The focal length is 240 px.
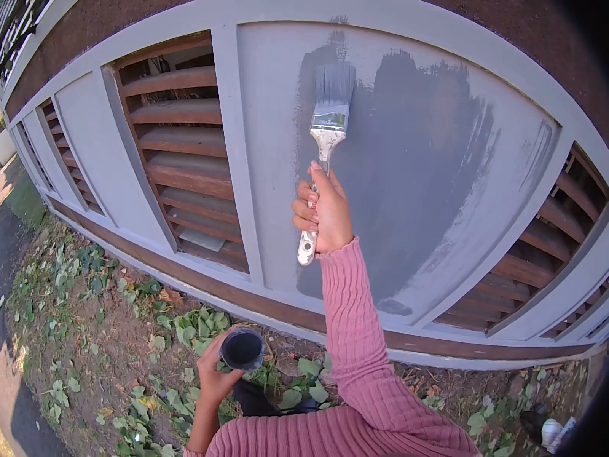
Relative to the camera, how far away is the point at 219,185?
1.920 feet

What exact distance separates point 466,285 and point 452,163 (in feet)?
1.26

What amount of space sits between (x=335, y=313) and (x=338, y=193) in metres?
0.16

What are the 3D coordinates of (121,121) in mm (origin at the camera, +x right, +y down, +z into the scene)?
(-495, -304, 447)

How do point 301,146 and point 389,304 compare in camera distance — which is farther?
point 389,304

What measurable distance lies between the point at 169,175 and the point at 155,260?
2.666ft

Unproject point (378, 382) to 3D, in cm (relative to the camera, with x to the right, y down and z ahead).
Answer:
(10.5, 20.3, 25.2)

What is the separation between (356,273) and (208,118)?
0.43 m

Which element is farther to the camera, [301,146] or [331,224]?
[301,146]

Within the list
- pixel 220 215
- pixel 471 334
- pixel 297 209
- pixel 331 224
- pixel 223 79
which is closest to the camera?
pixel 331 224

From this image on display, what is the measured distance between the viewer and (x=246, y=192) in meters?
0.50

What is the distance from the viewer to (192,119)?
0.44 m

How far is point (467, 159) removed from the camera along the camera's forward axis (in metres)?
0.31

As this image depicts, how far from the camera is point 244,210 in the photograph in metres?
0.54

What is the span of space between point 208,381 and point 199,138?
0.54 meters

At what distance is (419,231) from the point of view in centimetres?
45.5

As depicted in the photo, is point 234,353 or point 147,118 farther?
point 147,118

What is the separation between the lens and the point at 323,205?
0.874ft

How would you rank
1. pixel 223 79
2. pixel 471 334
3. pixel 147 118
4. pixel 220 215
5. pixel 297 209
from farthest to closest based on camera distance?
pixel 471 334
pixel 220 215
pixel 147 118
pixel 223 79
pixel 297 209

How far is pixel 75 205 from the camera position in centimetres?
101.1

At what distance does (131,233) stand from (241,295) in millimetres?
636

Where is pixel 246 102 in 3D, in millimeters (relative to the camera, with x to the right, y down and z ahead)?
(-95, -220, 357)

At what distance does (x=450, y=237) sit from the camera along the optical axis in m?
0.44
